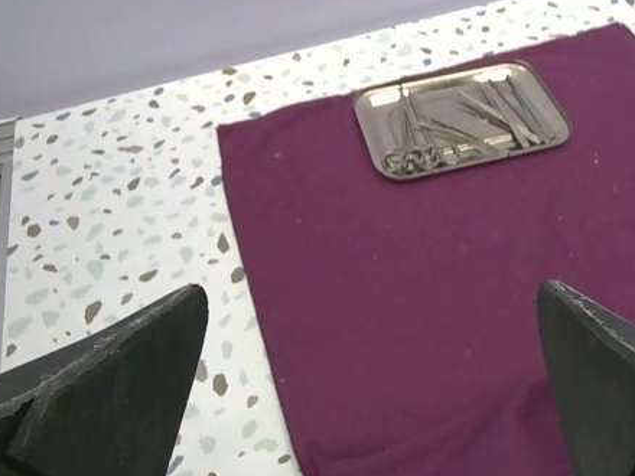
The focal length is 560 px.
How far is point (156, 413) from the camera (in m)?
0.115
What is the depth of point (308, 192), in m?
0.630
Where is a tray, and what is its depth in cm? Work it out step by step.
Location: (438, 124)
Edge pixels: (366, 139), (553, 98)
Size in pixels = sqrt((553 - 366)^2 + (139 - 98)^2) = 191 px
Actual size: about 24.7 cm
Distance from the camera = focal length * actual size / size in pixels = 560 * 24.7 / 191 = 72.4 cm
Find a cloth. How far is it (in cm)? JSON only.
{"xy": [396, 290], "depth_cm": 54.8}
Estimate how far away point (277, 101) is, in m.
0.730
